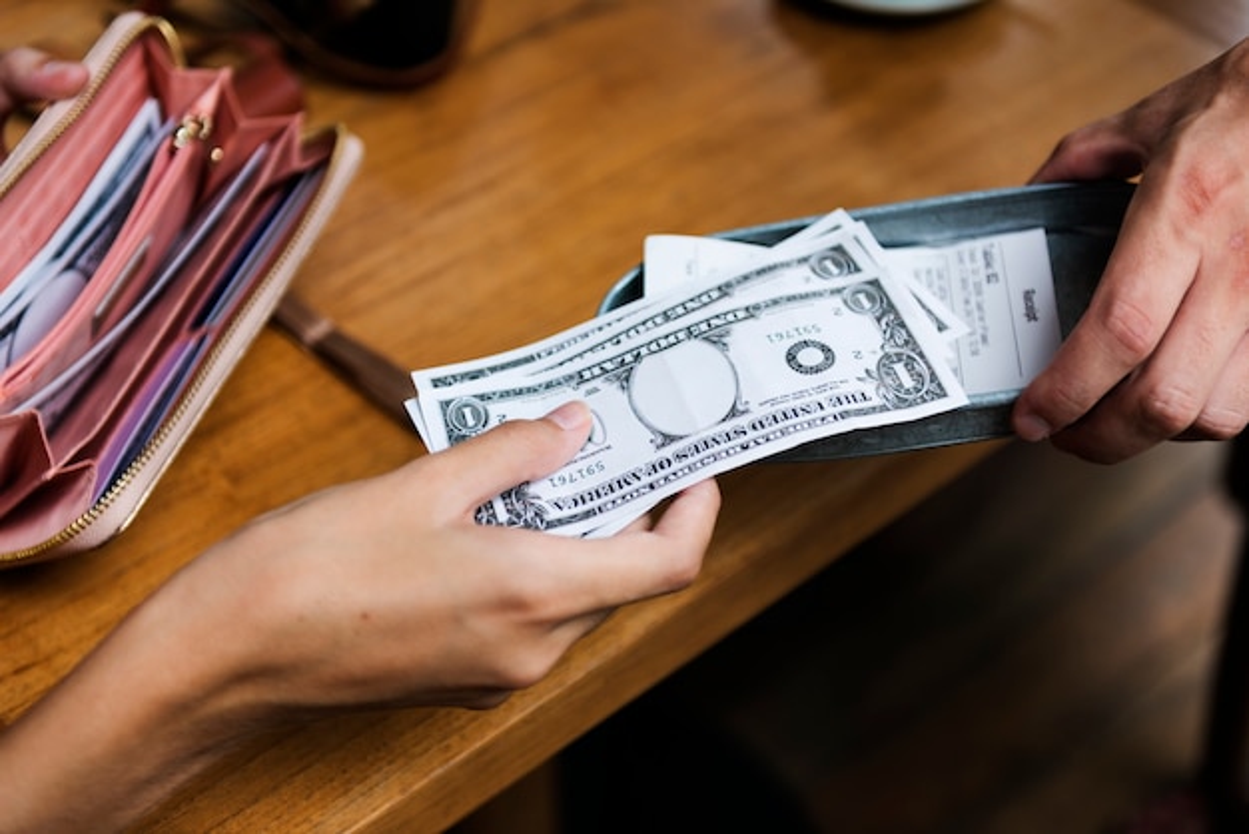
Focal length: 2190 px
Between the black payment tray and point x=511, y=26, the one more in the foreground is the black payment tray.
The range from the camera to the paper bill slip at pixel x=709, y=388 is 24.6in.
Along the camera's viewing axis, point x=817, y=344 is 25.0in out.
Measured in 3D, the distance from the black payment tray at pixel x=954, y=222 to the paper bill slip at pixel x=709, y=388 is 4.4in.
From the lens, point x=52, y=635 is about 24.9in away.
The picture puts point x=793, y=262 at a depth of 25.8in.
